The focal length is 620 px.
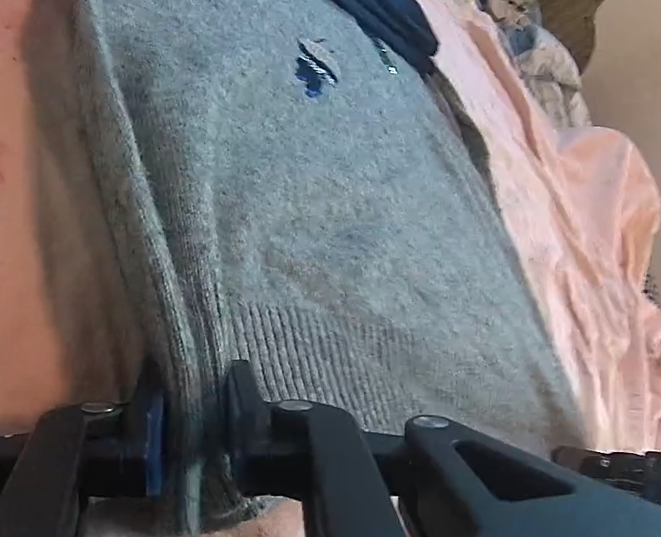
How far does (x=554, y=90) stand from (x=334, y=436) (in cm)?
172.1

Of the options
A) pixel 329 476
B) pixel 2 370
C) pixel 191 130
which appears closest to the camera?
pixel 329 476

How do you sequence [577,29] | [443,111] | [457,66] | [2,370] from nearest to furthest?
[2,370] → [443,111] → [457,66] → [577,29]

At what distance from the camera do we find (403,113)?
40.5 cm

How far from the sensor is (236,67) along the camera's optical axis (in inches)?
9.43

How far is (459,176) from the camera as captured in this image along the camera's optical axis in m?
0.434

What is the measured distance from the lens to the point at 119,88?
0.546ft

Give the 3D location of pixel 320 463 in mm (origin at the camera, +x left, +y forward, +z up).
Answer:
(1, 86, -28)

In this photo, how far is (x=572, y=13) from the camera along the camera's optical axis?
2.158m

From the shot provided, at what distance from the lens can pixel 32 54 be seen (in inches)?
6.45

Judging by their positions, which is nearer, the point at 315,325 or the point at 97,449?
the point at 97,449

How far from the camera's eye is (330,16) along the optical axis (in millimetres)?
392

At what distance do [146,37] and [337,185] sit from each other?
10.2 cm

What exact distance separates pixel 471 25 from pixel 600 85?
6.090ft

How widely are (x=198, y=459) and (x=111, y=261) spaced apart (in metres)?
0.059

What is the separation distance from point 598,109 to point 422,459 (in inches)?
108.07

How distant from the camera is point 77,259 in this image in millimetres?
148

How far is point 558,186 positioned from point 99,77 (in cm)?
78.9

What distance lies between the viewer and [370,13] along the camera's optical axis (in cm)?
46.2

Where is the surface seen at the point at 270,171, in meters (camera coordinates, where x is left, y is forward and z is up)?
(0.021, 0.218, 0.034)

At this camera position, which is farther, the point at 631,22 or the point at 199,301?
the point at 631,22

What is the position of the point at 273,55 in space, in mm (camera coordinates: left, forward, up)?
(25, 283, 100)
